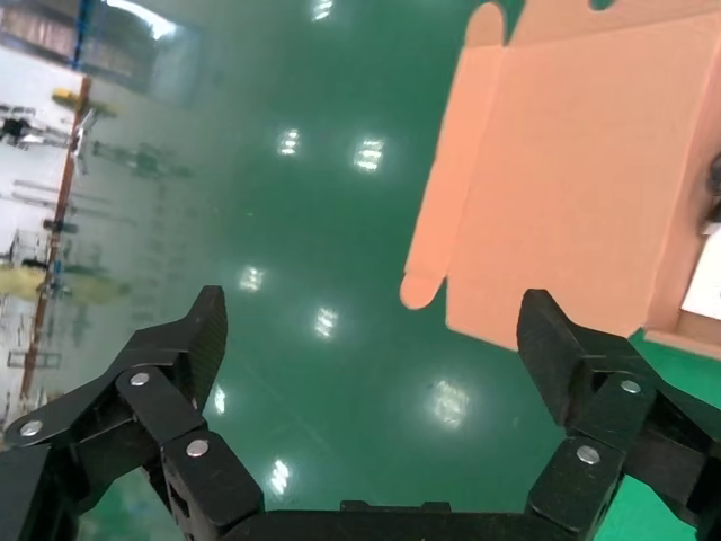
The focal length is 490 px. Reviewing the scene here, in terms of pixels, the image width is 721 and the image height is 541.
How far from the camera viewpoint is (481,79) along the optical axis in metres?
0.482

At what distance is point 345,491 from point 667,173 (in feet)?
1.598

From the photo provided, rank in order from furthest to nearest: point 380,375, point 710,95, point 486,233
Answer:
point 380,375
point 486,233
point 710,95

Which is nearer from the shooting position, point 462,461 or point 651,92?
point 651,92

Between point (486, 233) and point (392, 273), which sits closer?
point (486, 233)

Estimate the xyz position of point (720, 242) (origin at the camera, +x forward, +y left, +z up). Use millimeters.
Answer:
(344, -248, 19)

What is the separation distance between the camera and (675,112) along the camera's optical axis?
0.345 metres

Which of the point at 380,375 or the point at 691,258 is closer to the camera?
the point at 691,258

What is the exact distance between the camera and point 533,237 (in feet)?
1.367

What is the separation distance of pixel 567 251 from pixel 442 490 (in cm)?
27.3

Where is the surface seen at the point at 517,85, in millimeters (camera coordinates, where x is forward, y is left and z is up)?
(448, -142, 167)

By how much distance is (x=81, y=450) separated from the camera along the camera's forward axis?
0.317 feet

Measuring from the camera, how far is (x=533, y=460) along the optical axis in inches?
16.87

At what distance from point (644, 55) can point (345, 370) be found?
1.475 feet

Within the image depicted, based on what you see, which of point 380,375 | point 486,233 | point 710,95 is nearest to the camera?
point 710,95

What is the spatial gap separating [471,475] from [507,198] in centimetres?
26.5

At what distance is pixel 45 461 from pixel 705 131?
0.404 meters

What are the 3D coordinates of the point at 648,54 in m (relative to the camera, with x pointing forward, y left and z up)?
(0.367, -0.212, 0.159)

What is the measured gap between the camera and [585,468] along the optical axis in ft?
0.278

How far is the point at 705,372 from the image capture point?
346 mm

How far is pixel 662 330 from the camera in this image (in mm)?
349

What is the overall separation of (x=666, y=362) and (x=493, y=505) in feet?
0.662

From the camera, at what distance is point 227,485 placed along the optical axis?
80mm
